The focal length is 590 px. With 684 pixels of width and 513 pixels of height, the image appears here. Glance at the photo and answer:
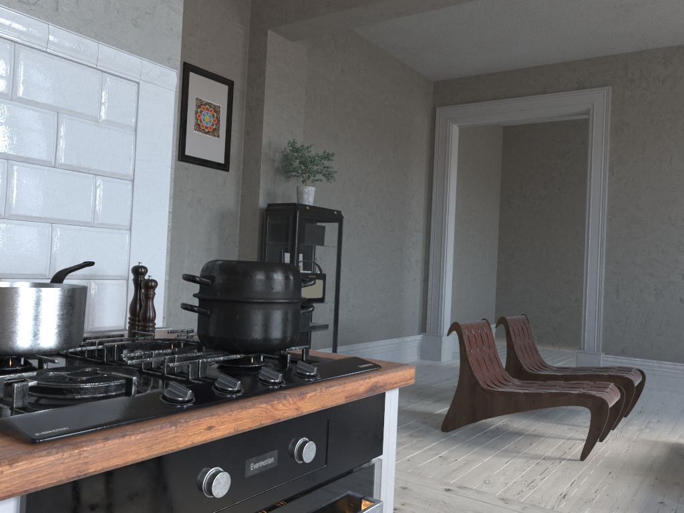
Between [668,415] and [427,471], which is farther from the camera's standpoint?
[668,415]

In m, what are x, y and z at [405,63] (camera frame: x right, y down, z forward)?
(0.42, -2.12, 6.49)

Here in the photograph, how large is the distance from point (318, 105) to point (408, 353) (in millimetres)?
2983

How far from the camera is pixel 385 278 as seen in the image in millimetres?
6278

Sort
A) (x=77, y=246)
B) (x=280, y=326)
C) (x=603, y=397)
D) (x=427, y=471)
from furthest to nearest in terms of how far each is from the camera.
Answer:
(x=603, y=397), (x=427, y=471), (x=77, y=246), (x=280, y=326)

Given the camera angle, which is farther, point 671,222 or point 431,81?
point 431,81

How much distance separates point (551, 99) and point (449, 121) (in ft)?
3.87

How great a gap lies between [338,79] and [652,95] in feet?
10.00

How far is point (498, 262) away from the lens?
353 inches

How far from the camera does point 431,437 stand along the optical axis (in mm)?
3674

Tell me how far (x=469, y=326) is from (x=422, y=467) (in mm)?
1115

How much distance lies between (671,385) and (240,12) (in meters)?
4.98

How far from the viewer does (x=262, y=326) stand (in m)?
0.93

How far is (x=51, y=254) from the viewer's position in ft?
4.16

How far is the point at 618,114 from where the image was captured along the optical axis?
19.4 ft

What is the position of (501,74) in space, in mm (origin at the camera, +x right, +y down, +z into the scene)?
(1492, -2031, 6601)

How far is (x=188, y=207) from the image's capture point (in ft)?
13.4

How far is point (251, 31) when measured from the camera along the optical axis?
4496 millimetres

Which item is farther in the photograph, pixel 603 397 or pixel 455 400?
pixel 455 400

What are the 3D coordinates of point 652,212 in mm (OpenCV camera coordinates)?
(2748, -421, 5698)

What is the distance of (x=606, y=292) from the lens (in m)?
5.90

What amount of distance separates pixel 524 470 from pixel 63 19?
2889mm

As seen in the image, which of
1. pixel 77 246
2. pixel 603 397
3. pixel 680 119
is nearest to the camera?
pixel 77 246
